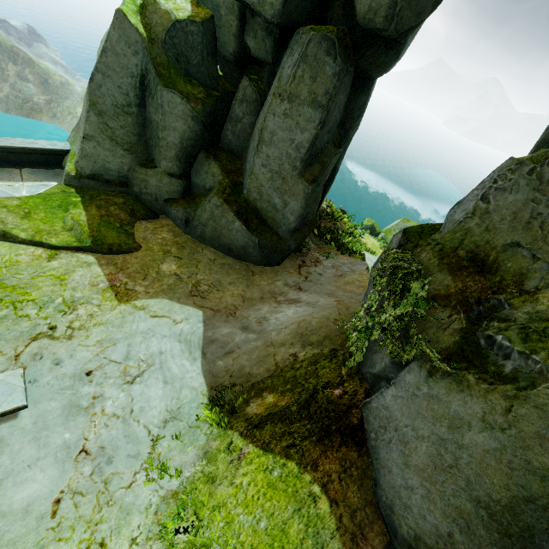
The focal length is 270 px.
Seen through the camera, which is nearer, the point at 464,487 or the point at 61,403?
the point at 464,487

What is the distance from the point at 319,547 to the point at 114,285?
7.11 meters

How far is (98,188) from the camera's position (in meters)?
10.1

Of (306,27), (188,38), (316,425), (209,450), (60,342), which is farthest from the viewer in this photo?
(188,38)

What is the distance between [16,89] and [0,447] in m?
46.4

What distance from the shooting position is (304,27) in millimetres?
7477

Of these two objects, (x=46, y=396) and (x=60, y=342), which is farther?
(x=60, y=342)

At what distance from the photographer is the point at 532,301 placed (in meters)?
3.66

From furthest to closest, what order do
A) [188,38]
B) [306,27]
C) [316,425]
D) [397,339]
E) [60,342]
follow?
1. [188,38]
2. [306,27]
3. [60,342]
4. [316,425]
5. [397,339]

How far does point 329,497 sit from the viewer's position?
386 centimetres

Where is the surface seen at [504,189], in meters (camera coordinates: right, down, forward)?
(3.64, -1.35, 4.34)

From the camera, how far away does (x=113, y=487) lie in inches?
185

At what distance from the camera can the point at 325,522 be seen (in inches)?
148

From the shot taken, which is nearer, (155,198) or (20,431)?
(20,431)

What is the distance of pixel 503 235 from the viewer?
427 cm

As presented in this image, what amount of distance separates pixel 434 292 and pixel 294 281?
548 centimetres

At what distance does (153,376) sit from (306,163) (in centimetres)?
741

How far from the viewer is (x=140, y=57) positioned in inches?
331

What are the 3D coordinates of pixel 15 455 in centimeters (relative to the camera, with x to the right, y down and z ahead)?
(-434, 302, 459)

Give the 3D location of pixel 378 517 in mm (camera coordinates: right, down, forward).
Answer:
(1421, 3315, 3742)

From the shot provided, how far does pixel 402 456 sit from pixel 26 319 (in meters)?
7.81

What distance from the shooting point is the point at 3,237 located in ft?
24.3

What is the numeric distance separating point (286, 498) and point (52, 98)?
49358mm
